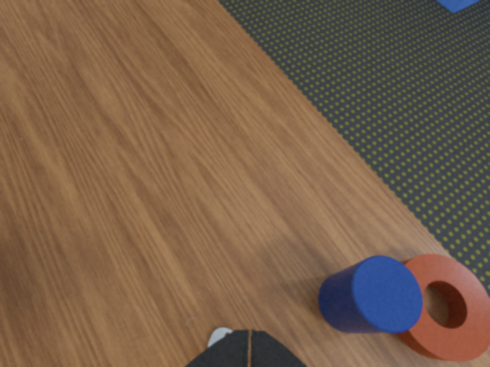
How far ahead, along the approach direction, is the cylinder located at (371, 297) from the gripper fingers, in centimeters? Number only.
6.8
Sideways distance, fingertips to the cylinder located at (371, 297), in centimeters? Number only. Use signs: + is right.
6.7
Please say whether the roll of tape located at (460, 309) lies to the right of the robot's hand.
Yes.
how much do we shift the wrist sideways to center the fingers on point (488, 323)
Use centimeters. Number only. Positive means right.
16.4
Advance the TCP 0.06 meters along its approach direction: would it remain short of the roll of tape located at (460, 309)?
Yes.
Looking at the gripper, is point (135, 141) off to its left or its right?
left
